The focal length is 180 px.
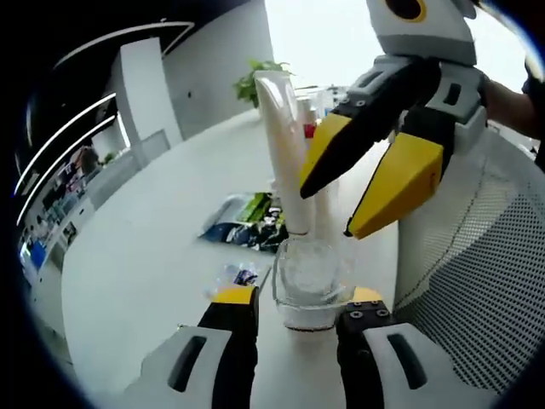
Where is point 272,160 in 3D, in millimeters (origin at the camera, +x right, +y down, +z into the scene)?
(-14, -38, 136)

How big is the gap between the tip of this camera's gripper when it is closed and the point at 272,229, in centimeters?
12.3

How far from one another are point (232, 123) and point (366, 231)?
1200mm

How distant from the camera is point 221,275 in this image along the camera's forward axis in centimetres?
19.8

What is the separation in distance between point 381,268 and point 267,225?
0.158 meters

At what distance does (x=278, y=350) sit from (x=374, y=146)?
1.543 ft

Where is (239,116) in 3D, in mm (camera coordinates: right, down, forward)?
(-407, -741, 1255)

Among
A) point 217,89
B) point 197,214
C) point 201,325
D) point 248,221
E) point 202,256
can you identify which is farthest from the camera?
point 217,89

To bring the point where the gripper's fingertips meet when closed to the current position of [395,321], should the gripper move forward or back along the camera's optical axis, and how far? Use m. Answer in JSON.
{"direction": "back", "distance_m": 0.063}

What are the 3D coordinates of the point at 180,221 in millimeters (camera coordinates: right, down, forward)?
(-209, 23, 297)

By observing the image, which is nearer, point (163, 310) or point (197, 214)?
point (163, 310)

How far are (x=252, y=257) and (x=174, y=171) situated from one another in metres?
0.523

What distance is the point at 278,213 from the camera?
26.5 cm

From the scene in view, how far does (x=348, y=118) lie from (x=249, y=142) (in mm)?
568

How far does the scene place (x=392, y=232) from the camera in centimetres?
20.7

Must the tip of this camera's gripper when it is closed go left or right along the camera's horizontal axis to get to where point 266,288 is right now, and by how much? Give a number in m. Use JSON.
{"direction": "left", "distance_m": 0.024}

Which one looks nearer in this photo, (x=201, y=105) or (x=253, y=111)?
(x=253, y=111)

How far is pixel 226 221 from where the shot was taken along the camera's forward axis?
0.269 metres

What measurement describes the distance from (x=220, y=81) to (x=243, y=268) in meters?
2.847

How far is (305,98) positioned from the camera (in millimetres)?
149

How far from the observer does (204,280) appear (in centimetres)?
19.4

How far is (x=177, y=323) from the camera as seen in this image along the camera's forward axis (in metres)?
0.148

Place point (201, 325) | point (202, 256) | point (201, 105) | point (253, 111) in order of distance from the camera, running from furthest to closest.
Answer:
point (201, 105) → point (253, 111) → point (202, 256) → point (201, 325)

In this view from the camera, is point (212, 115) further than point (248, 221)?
Yes

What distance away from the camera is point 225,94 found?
2.144 m

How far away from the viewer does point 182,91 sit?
2164 millimetres

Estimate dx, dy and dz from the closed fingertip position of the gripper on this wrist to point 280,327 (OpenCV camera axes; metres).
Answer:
(-0.007, 0.060, 0.020)
